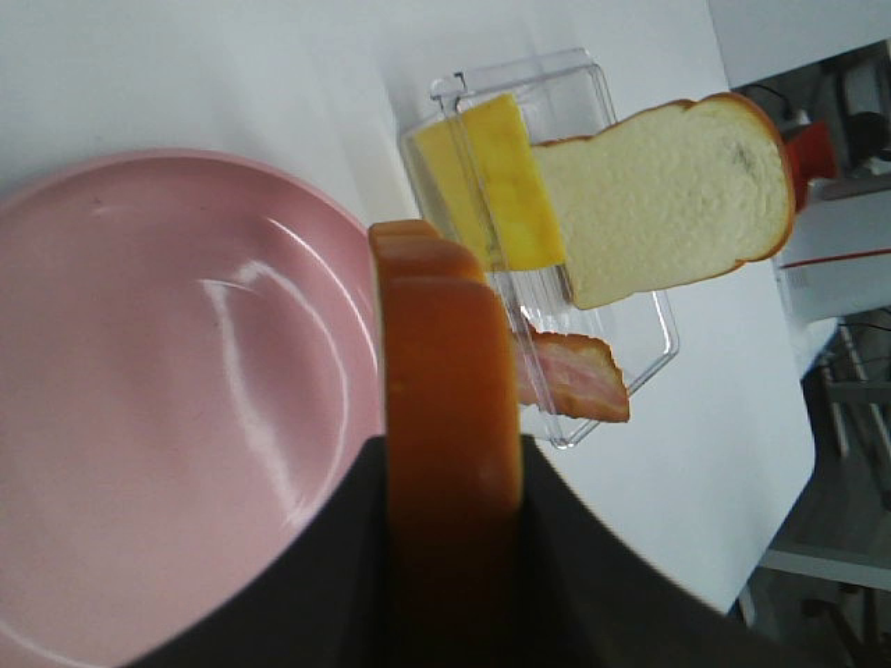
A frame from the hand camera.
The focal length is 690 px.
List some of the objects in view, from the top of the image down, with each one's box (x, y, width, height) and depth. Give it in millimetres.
1. yellow cheese slice: [415, 95, 150, 175]; 313 mm
2. pink plate: [0, 150, 379, 518]; 271 mm
3. bacon slice: [515, 328, 114, 94]; 322 mm

